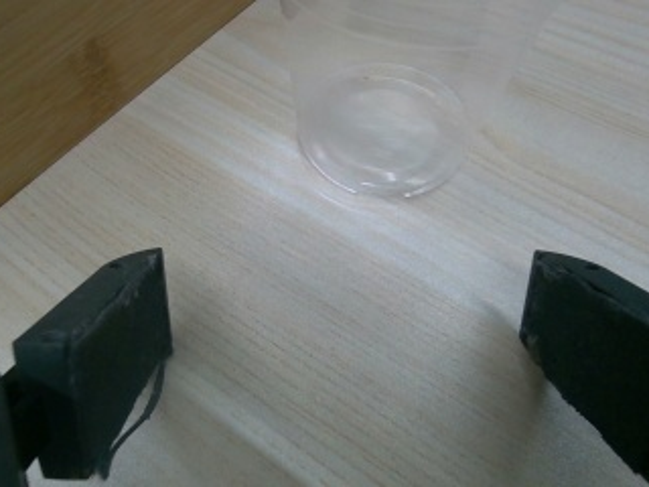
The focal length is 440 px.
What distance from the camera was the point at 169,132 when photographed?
130 mm

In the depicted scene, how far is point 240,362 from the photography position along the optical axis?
0.098 metres

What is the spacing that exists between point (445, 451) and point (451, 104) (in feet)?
0.251

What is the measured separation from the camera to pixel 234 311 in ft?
0.341

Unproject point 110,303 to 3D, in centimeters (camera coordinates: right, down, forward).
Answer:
(-3.2, 0.9, 6.5)

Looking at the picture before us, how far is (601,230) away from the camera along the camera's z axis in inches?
4.64

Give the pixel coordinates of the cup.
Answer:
(384,122)

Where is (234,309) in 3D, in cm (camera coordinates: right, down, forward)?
(-2.2, 1.6, 10.4)

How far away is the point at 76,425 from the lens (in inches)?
2.26

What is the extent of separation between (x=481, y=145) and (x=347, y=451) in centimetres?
9.2

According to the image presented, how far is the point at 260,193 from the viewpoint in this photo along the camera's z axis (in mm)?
120

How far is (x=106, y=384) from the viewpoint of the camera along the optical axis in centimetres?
6.4

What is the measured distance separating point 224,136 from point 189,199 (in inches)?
0.93

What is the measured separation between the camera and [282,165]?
0.125 metres

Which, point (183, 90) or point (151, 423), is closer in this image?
point (151, 423)

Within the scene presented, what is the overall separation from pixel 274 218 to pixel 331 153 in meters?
0.023

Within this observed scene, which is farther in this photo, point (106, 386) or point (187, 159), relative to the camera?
point (187, 159)

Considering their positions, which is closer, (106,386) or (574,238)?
(106,386)
